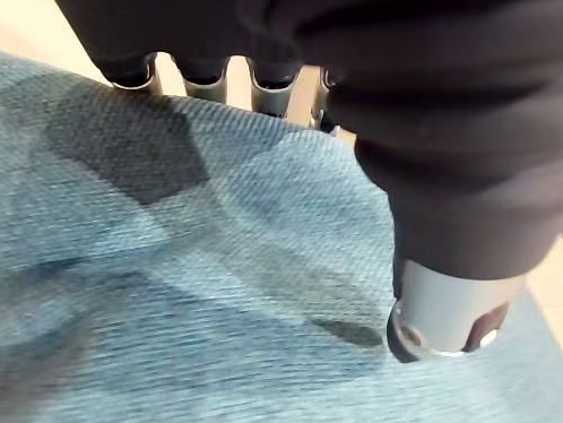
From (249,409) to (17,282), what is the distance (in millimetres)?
93

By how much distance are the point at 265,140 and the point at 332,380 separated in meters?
0.091

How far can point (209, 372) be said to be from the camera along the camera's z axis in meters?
0.107

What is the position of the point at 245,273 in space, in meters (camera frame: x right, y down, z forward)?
(-0.013, 0.023, 0.125)

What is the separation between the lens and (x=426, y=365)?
4.98 inches

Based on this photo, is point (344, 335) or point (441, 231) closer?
point (441, 231)

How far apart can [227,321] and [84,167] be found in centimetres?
7.8

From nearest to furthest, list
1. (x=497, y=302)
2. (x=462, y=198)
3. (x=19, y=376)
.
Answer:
1. (x=462, y=198)
2. (x=497, y=302)
3. (x=19, y=376)

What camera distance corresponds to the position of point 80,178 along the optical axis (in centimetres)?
12.6

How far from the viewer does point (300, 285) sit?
12.6cm

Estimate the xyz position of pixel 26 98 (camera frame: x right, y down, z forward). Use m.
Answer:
(-0.097, -0.043, 0.130)

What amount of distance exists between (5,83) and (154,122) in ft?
0.189

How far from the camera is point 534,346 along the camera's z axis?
0.154m

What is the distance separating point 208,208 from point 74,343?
0.063 m

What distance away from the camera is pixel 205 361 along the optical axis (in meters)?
0.108

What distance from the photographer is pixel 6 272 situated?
0.402 ft

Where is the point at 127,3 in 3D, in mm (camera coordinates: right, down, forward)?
(-32, -43, 70)

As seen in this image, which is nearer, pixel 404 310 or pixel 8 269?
pixel 404 310

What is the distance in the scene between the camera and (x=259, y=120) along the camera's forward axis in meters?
0.139

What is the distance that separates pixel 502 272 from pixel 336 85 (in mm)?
49

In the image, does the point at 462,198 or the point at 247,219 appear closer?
the point at 462,198

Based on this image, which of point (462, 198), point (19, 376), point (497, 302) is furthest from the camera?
point (19, 376)

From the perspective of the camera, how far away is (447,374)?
129mm
